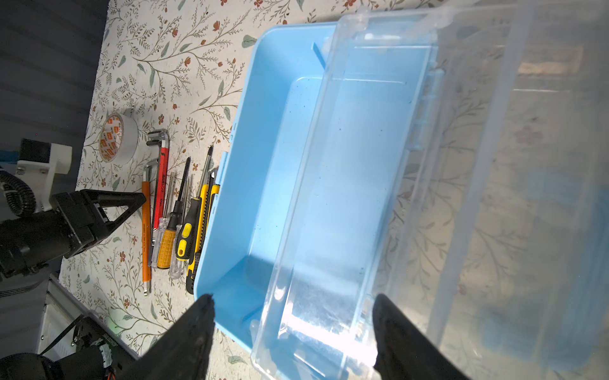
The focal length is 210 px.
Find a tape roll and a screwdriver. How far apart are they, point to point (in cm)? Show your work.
Tape roll: at (119, 131), depth ≈ 42.2 cm
Screwdriver: at (163, 263), depth ≈ 32.0 cm
Gap across the image ≈ 25.8 cm
Depth gap = 42.2 - 32.0 = 10.2 cm
Total distance = sqrt(gap across the image^2 + depth gap^2) = sqrt(25.8^2 + 10.2^2) = 27.7 cm
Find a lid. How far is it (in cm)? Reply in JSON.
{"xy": [449, 209], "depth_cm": 18.6}
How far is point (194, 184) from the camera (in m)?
0.334
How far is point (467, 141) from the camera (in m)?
0.184
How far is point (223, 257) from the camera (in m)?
0.236
